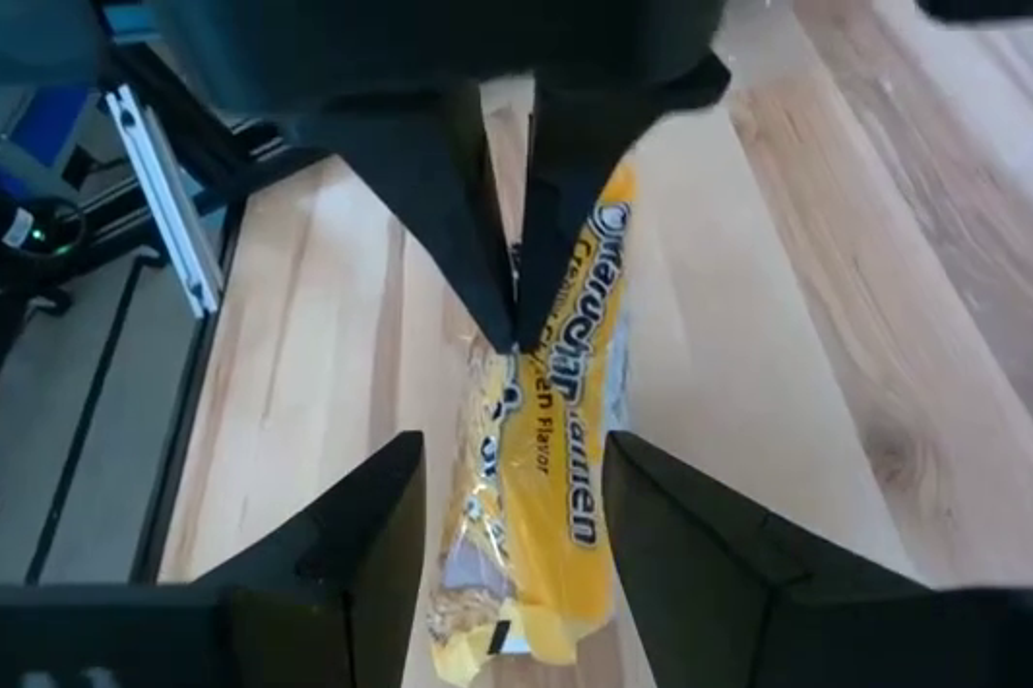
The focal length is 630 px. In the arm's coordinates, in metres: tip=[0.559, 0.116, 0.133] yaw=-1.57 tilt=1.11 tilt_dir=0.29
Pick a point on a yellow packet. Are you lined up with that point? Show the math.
Yellow packet: at (524, 584)
Where the gripper would land if lowered straight down: (596, 539)
Gap right in the picture ~ -0.018 m
Gap up in the picture ~ -0.007 m
Picture right, in the arm's axes = (cos(yaw), sin(yaw)) = (cos(-1.57), sin(-1.57)) = (0.001, -1.000)
Picture up, in the arm's axes = (-sin(yaw), cos(yaw)) = (1.000, 0.001)
Move = gap right * picture right + gap up * picture up = -0.018 * (0.001, -1.000) + (-0.007) * (1.000, 0.001) = (-0.007, 0.018) m
New position = tip + move = (0.559, 0.116) + (-0.007, 0.018) = (0.552, 0.134) m
Distance to move = sqrt((-0.007)**2 + 0.018**2) = 0.019 m
Lined up (within 0.02 m)? 0.019 < 0.02, so yes
